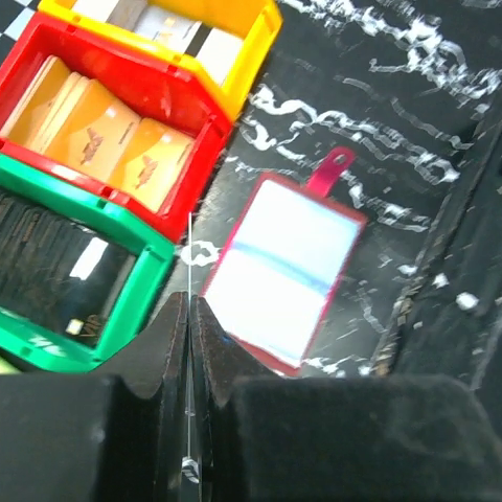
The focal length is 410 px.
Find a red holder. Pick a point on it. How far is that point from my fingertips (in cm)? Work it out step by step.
Where the fingertips would meet: pixel (189, 304), depth ≈ 14.9 cm
Red holder: pixel (163, 93), depth ≈ 34.3 cm
Ahead = object depth − fingertip depth = 34.3 − 14.9 = 19.4 cm
Right of the fingertips ≈ -2.4 cm
Down from the fingertips ≈ -15.3 cm
Distance = √(ahead² + right² + down²) = √(19.4² + (-2.4)² + (-15.3)²) = 24.8 cm
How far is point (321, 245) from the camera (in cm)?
36.2
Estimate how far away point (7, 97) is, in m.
0.324
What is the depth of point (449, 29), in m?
0.424
